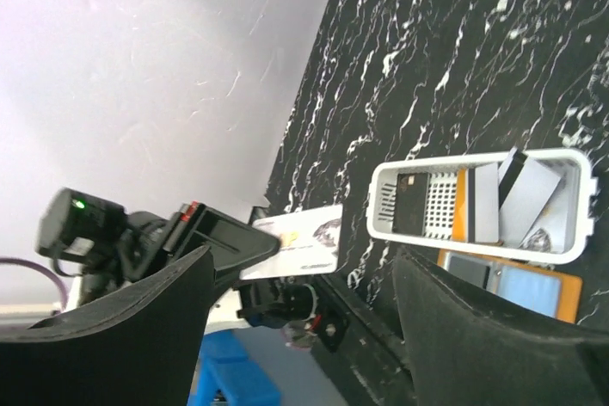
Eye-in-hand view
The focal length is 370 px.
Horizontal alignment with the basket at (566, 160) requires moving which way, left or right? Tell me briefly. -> It's right for the basket at (566, 160).
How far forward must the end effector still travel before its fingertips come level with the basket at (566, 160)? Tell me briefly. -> About 17.0cm.
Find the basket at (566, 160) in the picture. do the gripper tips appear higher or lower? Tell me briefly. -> The gripper tips are lower in the picture.
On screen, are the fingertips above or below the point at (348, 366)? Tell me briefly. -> In the shot, the fingertips are above the point at (348, 366).
